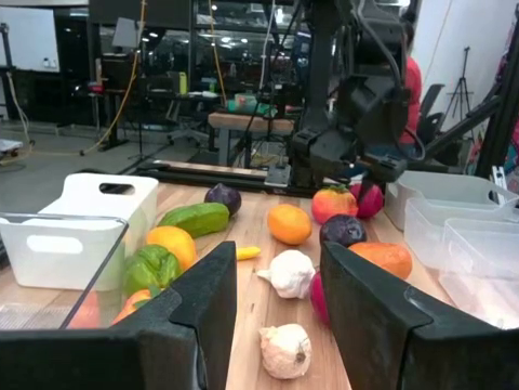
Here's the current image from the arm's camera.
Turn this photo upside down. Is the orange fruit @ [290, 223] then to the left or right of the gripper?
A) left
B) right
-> A)
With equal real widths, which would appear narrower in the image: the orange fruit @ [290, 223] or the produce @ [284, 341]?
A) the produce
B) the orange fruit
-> B)
